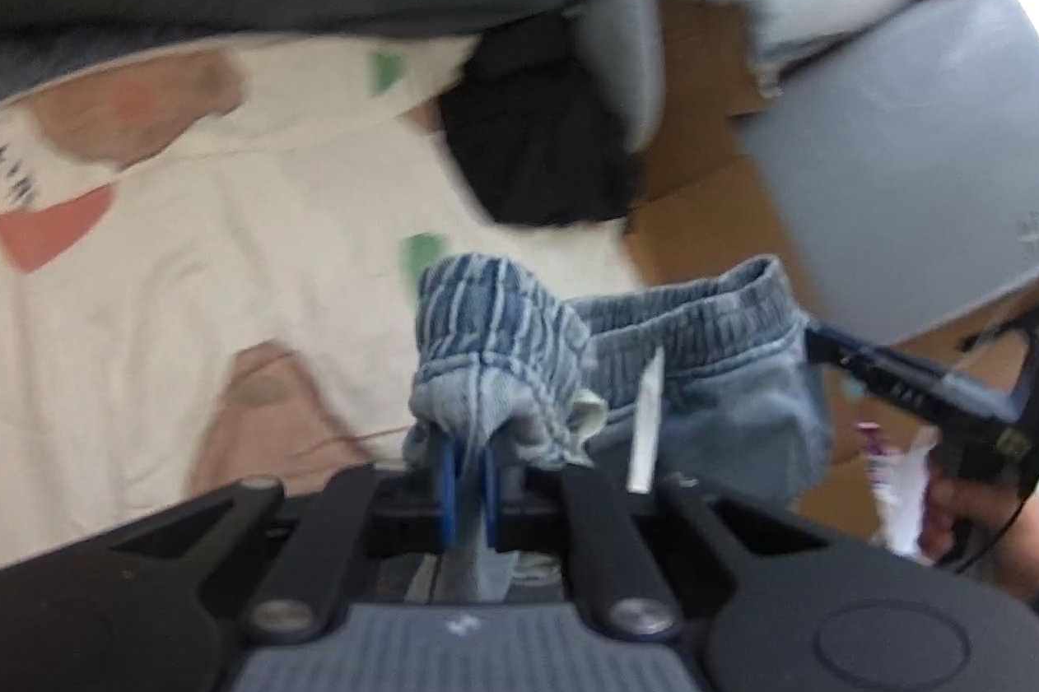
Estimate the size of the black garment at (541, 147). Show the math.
Physical span ≈ 21.2 cm
Endpoints: (483, 40), (582, 221)
Span in the image = √((582 - 483)² + (221 - 40)²) = 206 px
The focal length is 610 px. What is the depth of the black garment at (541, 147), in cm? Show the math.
Depth = focal length · physical span / span in the image = 610 · 21.2 / 206 = 62.8 cm
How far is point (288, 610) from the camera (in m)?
0.06
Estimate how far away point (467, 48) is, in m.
0.58
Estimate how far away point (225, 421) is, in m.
0.31
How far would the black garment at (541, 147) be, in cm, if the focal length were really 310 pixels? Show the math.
Depth = focal length · physical span / span in the image = 310 · 21.2 / 206 = 31.9 cm
